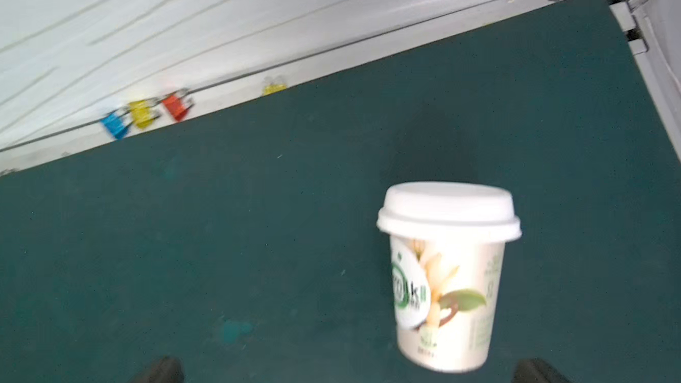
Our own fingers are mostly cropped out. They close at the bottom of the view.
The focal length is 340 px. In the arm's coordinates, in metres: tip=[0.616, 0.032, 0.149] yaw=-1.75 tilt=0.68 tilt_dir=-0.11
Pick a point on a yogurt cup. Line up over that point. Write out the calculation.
Yogurt cup: pixel (451, 223)
Spot straight below the gripper: (353, 313)
Error right in the picture ≈ 0.047 m
Error up in the picture ≈ 0.047 m
Picture right, in the arm's axes = (cos(yaw), sin(yaw)) = (cos(-1.75), sin(-1.75)) = (-0.178, -0.984)
Picture up, in the arm's axes = (-sin(yaw), cos(yaw)) = (0.984, -0.178)
Move = error right × picture right + error up × picture up = 0.047 × (-0.178, -0.984) + 0.047 × (0.984, -0.178) = (0.038, -0.055) m
Target = tip + move = (0.616, 0.032) + (0.038, -0.055) = (0.654, -0.023) m
Distance to move = √(0.038² + (-0.055)²) = 0.067 m
Lined up to begin with (within 0.02 m)? 0.067 ≥ 0.02, so no
